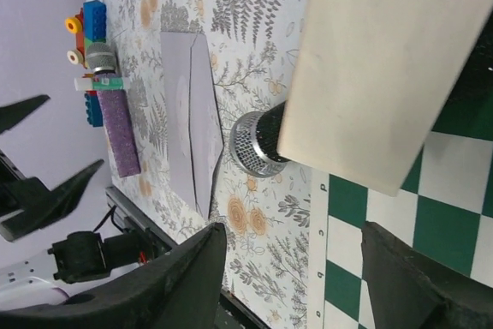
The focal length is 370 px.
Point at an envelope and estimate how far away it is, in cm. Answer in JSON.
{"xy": [194, 126], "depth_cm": 44.6}
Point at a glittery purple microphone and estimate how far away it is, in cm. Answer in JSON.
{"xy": [98, 51], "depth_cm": 62.9}
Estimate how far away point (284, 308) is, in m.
0.357
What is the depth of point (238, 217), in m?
0.398
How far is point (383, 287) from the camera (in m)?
0.113
